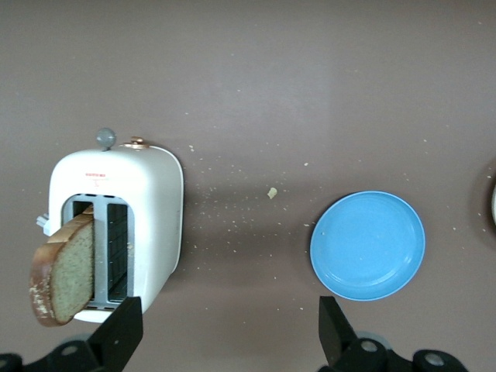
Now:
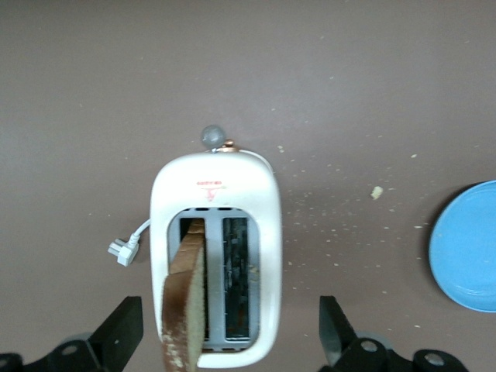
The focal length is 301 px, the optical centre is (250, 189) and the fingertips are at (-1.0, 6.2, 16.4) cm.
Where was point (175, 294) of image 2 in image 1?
[43, 258]
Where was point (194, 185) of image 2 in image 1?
[83, 176]
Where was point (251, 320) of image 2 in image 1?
[128, 287]
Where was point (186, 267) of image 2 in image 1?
[62, 239]
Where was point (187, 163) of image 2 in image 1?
[80, 158]
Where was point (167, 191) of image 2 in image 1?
[62, 178]
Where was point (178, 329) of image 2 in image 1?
[42, 284]
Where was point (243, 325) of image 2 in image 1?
[125, 290]
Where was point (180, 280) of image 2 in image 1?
[51, 248]
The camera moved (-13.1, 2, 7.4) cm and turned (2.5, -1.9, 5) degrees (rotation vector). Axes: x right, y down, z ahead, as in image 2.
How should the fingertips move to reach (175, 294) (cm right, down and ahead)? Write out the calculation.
Same point in image 1: (43, 258)
Lens distortion: small
Without the rotation = (43, 258) rotated by (-2.5, 1.9, -5) degrees = (62, 288)
Parallax in x = 62 − 175 = -113 px
Pixels from centre = 62 − 250 = -188 px
Depth = (focal length × move right − pixels from centre × move ahead) / parallax = (301 × (-13.1) − (-188) × 7.4) / (-113) = (-3943.1 − (-1391.2)) / (-113) = -2551.9 / (-113) = 22.6 cm
Right of the camera = (x − centre x) × depth / focal length = (175 − 250) × 22.6 / 301 = -5.6 cm
Down from the camera = (y − centre y) × depth / focal length = (294 − 189) × 22.6 / 301 = 7.9 cm
Offset = (right, down, depth) − fingertips = (-5.6, 7.9, 22.6) − (-1.0, 6.2, 16.4) = (-4.6, 1.7, 6.2) cm
Between the fingers? no
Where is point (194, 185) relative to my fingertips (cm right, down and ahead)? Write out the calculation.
Same point in image 1: (83, 176)
Lens distortion: small
Without the rotation = (83, 176) rotated by (-2.5, 1.9, -5) degrees = (96, 203)
Parallax in x = 96 − 194 = -98 px
Pixels from centre = 96 − 250 = -154 px
Depth = (focal length × move right − pixels from centre × move ahead) / parallax = (301 × (-13.1) − (-154) × 7.4) / (-98) = (-3943.1 − (-1139.6)) / (-98) = -2803.5 / (-98) = 28.6 cm
Right of the camera = (x − centre x) × depth / focal length = (194 − 250) × 28.6 / 301 = -5.3 cm
Down from the camera = (y − centre y) × depth / focal length = (185 − 189) × 28.6 / 301 = -0.4 cm
Offset = (right, down, depth) − fingertips = (-5.3, -0.4, 28.6) − (-1.0, 6.2, 16.4) = (-4.3, -6.6, 12.2) cm
Between the fingers? no
